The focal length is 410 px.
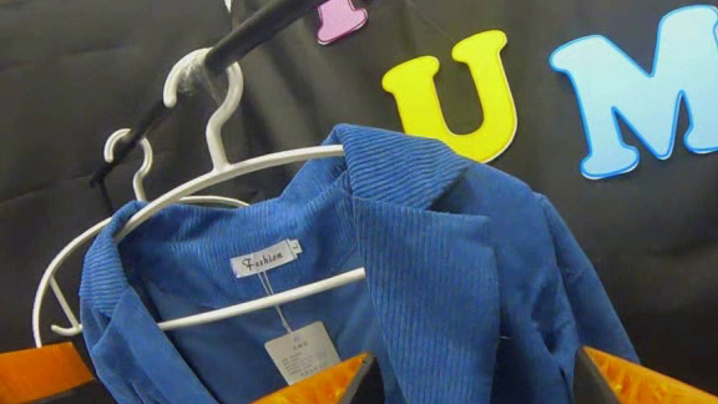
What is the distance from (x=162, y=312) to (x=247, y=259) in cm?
9.6

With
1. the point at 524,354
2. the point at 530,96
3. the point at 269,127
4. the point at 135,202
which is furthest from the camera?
the point at 269,127

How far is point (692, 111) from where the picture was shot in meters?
0.517

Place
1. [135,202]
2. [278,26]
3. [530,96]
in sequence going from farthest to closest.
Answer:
[530,96] → [135,202] → [278,26]

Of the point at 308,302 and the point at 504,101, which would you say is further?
the point at 504,101

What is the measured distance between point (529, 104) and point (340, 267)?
2.188 ft

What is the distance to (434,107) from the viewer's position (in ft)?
3.048

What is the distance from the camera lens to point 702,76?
485mm

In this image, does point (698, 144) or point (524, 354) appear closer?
point (524, 354)

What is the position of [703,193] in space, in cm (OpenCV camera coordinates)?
(61.8, -0.5, 52.6)

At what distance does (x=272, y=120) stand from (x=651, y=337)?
3.925ft

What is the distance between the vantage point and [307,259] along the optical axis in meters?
0.278

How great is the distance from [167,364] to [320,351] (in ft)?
0.394

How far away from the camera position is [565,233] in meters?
0.249

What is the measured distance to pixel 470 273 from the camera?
20.7 cm

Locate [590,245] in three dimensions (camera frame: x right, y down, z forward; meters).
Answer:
(0.452, 0.106, 0.693)

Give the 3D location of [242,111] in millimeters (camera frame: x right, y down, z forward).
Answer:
(-406, -328, 1277)

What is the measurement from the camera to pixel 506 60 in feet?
2.568

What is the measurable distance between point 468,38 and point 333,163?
741mm

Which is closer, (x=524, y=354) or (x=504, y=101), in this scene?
(x=524, y=354)

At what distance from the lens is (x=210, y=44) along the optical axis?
4.192 ft

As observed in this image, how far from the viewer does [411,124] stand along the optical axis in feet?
3.201

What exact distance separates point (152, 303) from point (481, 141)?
0.764 metres
